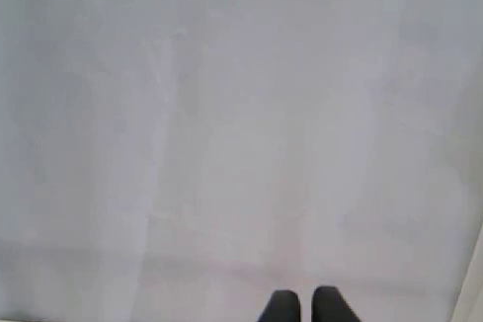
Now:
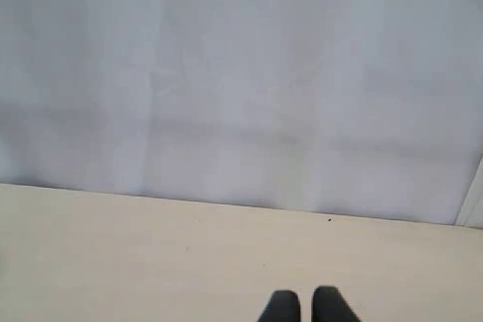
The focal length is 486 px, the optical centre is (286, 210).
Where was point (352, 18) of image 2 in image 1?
[332, 172]
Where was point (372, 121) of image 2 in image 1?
[353, 261]
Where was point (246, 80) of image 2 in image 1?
[236, 223]
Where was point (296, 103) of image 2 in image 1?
[282, 243]
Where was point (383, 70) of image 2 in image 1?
[362, 216]
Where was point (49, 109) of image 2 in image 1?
[48, 248]
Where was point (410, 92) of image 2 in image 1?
[387, 235]
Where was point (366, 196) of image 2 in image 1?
out of view
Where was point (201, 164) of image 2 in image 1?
[190, 300]
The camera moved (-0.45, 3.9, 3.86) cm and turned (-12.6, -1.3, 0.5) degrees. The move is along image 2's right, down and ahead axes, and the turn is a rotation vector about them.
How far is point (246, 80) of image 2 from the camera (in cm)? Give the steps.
Same point in image 1: (236, 223)
Lens distortion: small
Without the rotation = (236, 223) rotated by (12.6, 1.3, -0.5) degrees = (246, 115)
Disparity in y = 115 − 80 = 35 px
Pixels from centre = 115 − 210 = -95 px
Depth = (focal length × move down − pixels from centre × move ahead) ÷ disparity = (486 × 3.9 − (-95) × 3.86) ÷ 35 = (1895.4 − (-366.7)) ÷ 35 = 2262.1 ÷ 35 = 64.6 cm
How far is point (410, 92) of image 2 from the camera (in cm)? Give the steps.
Same point in image 1: (387, 235)
Lens distortion: small
Without the rotation = (387, 235) rotated by (12.6, 1.3, -0.5) degrees = (400, 126)
Disparity in y = 126 − 92 = 34 px
Pixels from centre = 126 − 210 = -84 px
Depth = (focal length × move down − pixels from centre × move ahead) ÷ disparity = (486 × 3.9 − (-84) × 3.86) ÷ 34 = (1895.4 − (-324.24)) ÷ 34 = 2219.64 ÷ 34 = 65.3 cm
